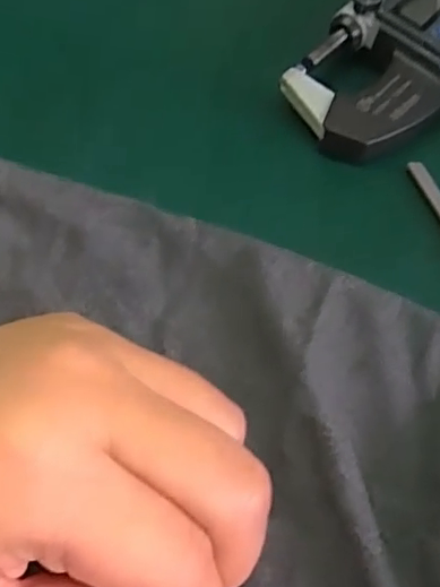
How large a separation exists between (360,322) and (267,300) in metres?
0.029

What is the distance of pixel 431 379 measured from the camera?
191 mm

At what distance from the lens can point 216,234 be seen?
0.213m

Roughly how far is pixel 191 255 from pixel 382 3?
127 millimetres

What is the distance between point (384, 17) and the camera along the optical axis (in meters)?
0.252

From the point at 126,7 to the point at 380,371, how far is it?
1.418 ft

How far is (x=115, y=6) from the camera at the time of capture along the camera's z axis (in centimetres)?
52.1

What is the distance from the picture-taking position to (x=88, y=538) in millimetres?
116

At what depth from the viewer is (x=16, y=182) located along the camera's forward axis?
0.730 ft

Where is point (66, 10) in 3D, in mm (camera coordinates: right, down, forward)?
(-124, -226, 531)

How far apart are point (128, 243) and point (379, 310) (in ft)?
0.269

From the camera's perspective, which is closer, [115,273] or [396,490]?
[396,490]

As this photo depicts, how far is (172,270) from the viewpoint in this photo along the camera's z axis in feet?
0.687

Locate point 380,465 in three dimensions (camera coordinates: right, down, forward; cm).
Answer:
(4.4, 4.7, 17.8)

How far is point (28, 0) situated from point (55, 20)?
28mm

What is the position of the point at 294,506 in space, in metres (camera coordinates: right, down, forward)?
(0.019, 0.056, 0.170)

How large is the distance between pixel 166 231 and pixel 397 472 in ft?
0.334

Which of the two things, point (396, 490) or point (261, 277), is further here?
point (261, 277)

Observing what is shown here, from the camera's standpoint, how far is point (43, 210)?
0.712ft

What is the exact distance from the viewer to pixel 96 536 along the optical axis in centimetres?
11.6
